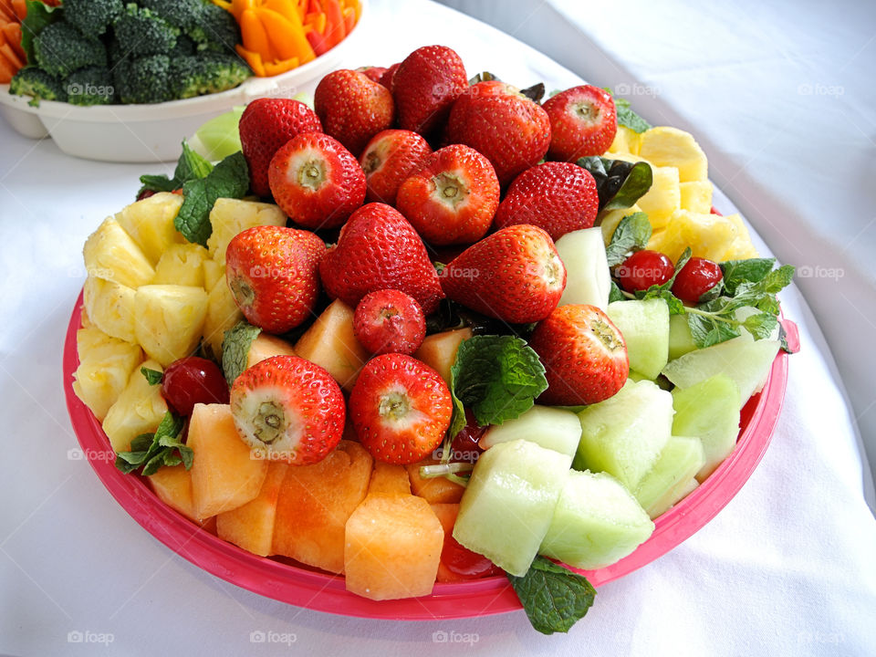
- Ignore everything else; how wide is the fruit platter at pixel (431, 347)? In meters, please. Format: JSON
- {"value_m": 0.342}
- Judging by the image, how wide do you think the honeydew melon cube at pixel (510, 504) is? In meters, please. Format: JSON
- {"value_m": 0.038}
- Looking at this picture, how long is the cantaloupe cube at pixel (321, 506)? In meters, please. Format: JSON
- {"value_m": 0.057}
- The red strawberry at pixel (380, 259) — how wide is it in reality? In meters, please. Format: JSON
- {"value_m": 0.050}
- Check which of the honeydew melon cube at pixel (510, 504) and the pineapple chunk at pixel (102, 369) is farther from the camera. Format: JSON
- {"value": "pineapple chunk"}
